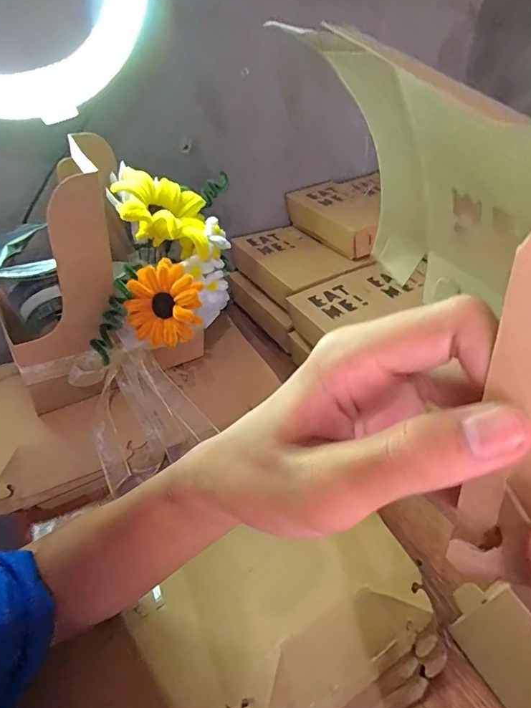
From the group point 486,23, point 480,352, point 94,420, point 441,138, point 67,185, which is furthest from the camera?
point 486,23

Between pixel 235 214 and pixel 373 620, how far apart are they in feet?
1.616

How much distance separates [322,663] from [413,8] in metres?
0.806

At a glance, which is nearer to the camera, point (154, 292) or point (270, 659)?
point (270, 659)

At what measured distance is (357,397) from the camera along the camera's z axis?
0.130 m

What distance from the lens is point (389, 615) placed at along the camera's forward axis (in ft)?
1.030

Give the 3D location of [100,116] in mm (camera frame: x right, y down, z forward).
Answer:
(-159, -230, 394)

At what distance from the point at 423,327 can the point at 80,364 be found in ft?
1.155

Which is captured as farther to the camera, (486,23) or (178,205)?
(486,23)

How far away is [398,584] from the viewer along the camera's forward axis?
325mm

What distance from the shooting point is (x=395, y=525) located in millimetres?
400

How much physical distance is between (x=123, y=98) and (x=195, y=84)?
0.106 m

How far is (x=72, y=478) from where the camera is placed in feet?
1.303

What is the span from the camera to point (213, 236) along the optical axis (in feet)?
1.287

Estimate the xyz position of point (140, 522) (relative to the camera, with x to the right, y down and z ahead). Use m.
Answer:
(-0.062, 0.083, 0.213)

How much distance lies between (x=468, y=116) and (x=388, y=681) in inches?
13.93

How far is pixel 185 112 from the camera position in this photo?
477 mm

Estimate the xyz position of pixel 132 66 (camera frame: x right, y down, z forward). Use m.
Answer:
(-0.128, -0.279, 0.393)

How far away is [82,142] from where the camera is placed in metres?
0.374

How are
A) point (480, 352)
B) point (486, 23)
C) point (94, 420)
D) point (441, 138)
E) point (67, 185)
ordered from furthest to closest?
point (486, 23), point (94, 420), point (67, 185), point (441, 138), point (480, 352)

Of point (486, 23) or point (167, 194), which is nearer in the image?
point (167, 194)

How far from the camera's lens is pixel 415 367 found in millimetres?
122

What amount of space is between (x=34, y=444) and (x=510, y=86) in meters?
0.870
